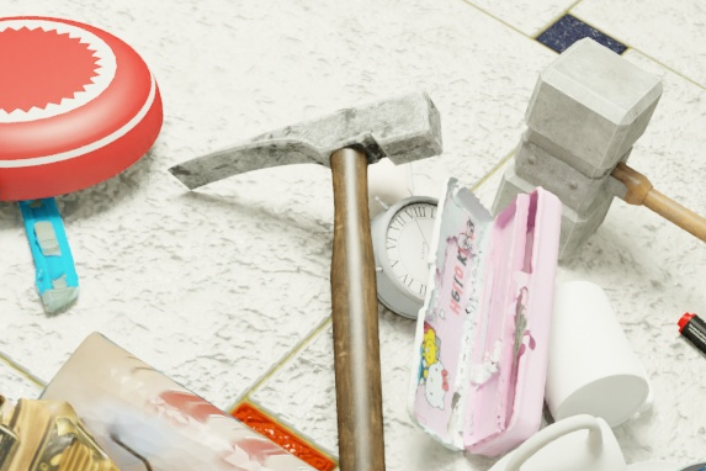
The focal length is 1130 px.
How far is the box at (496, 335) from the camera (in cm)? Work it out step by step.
Edge pixels: (521, 193), (494, 457)
Real span ≈ 19.2 cm
Apparent span = √((521 - 494)² + (457 - 193)²) = 265 px
Distance from the camera = focal length · real span / apparent span = 1130 · 19.2 / 265 = 81.9 cm
